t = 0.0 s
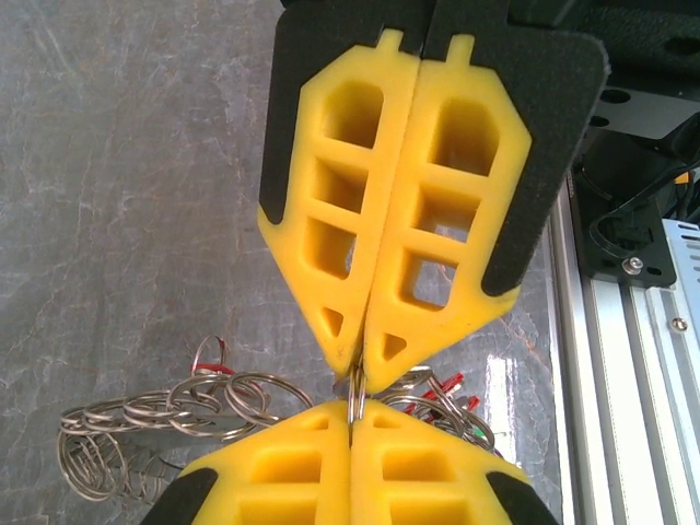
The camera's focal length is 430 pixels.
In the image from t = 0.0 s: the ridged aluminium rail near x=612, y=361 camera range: 29.4 cm
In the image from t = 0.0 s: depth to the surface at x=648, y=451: 26.5 cm
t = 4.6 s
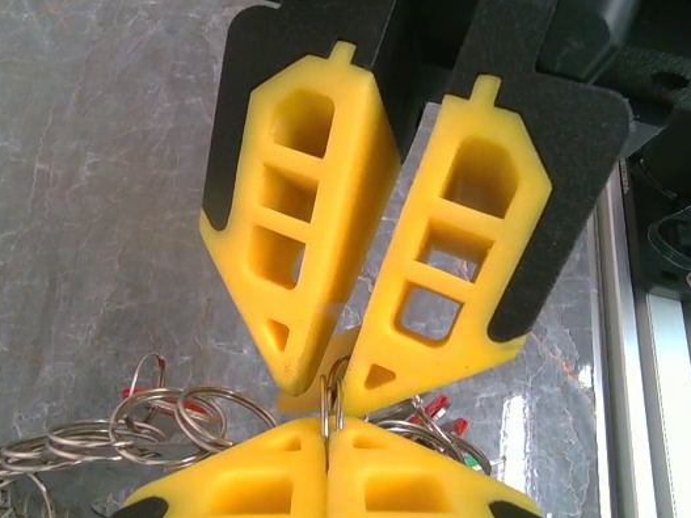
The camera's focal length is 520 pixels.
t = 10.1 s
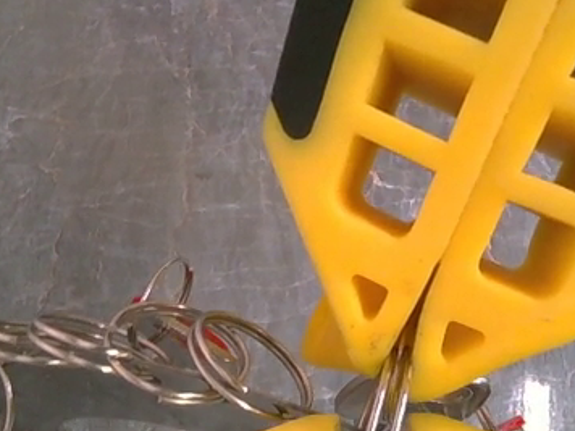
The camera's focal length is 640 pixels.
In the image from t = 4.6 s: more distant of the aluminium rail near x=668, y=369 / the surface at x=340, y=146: The aluminium rail near x=668, y=369
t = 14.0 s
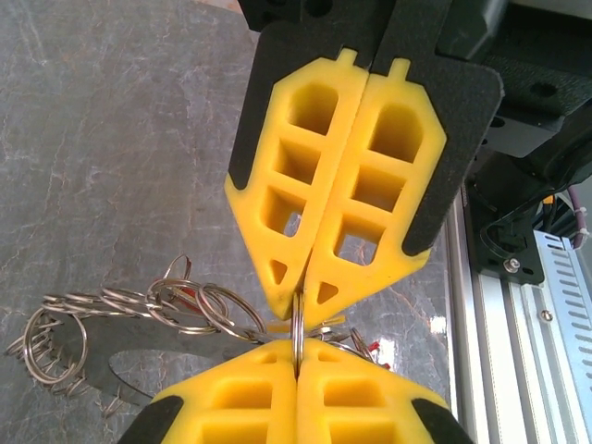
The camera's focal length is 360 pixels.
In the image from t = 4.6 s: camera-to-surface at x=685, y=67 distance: 9.1 cm
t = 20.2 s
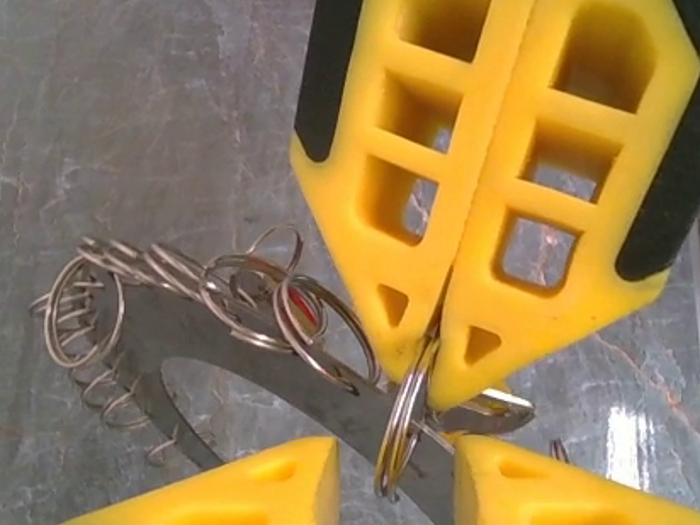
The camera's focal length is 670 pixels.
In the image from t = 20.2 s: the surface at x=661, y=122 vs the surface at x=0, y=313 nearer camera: The surface at x=661, y=122
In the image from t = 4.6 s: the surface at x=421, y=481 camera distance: 7.2 cm
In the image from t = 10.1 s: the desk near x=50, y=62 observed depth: 36.6 cm
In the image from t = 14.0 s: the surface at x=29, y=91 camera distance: 36.9 cm
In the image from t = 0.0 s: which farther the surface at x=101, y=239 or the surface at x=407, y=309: The surface at x=101, y=239
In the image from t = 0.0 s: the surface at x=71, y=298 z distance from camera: 29.2 cm
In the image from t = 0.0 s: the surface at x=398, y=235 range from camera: 7.6 cm
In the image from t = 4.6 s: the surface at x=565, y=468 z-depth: 26.5 cm
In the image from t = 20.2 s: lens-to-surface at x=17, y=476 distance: 28.1 cm
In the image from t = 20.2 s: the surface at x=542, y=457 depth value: 8.3 cm
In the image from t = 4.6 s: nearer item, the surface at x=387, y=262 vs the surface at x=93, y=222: The surface at x=387, y=262
